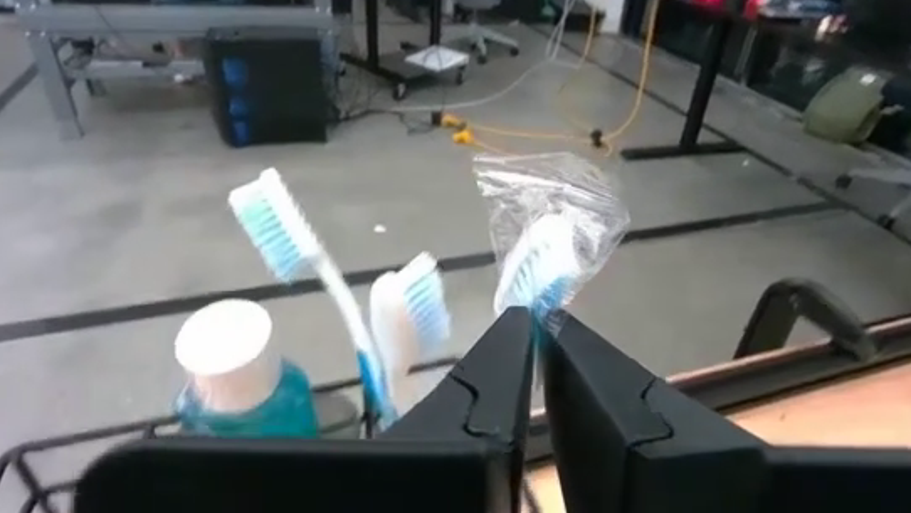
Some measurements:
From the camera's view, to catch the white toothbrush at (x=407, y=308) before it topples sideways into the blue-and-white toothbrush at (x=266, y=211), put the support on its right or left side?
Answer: left
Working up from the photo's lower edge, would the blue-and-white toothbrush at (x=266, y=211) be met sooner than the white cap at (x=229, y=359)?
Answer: no
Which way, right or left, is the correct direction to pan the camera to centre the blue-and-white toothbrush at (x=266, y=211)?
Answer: left
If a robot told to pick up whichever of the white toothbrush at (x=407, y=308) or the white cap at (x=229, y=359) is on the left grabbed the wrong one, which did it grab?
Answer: the white toothbrush
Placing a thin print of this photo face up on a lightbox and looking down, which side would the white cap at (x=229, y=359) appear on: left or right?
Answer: left
